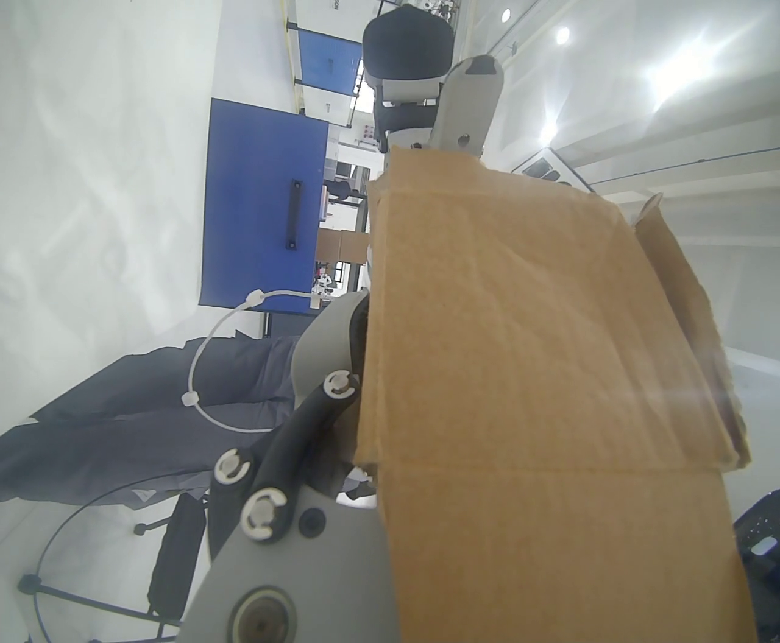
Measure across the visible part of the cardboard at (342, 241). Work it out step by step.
Actual span ≈ 7.9 cm
Edges: (340, 261), (344, 230)
Apparent span = √((344 − 340)² + (261 − 230)²) = 31 px
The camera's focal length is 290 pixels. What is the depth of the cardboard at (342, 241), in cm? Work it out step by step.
Distance = focal length × actual span ÷ apparent span = 290 × 7.9 ÷ 31 = 73.9 cm
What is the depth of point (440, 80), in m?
0.188
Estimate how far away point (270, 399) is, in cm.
72.1
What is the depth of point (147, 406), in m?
0.634
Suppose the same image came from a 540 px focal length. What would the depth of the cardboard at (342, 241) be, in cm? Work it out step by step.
Distance = focal length × actual span ÷ apparent span = 540 × 7.9 ÷ 31 = 137.6 cm
